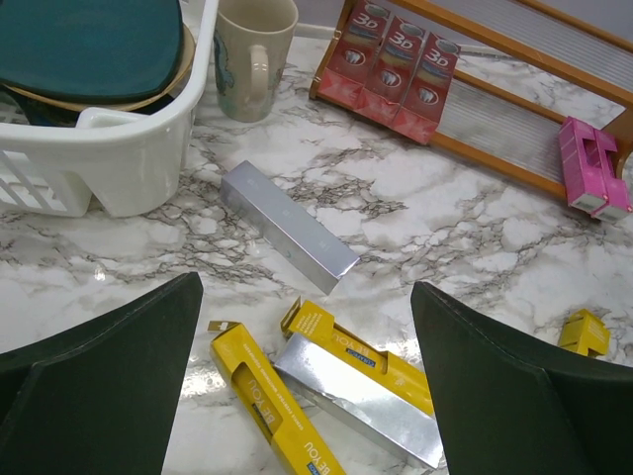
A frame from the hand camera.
For a 4.9 in opening, is the silver box at pixel (311, 247) narrow enough? (yes/no)
Yes.
Tell me the width of the red carton at pixel (416, 121) in the real world. Reply in plain English.
2.1 in wide.
Quick one: depth of the yellow toothpaste at pixel (307, 319)? Reply in plain English.
Roughly 14.8 in from the viewpoint.
what length is the silver box at pixel (311, 247)
Reply in plain English.
It's about 6.5 in long.
If I drew a straight line from the red carton at pixel (416, 121) to the silver box at pixel (311, 247), how long would it be? Reply in plain English.
Approximately 9.5 in.
Quick one: the red carton at pixel (416, 121) or the silver box at pixel (311, 247), which is farther out from the camera? Reply in plain English.
Looks like the red carton.
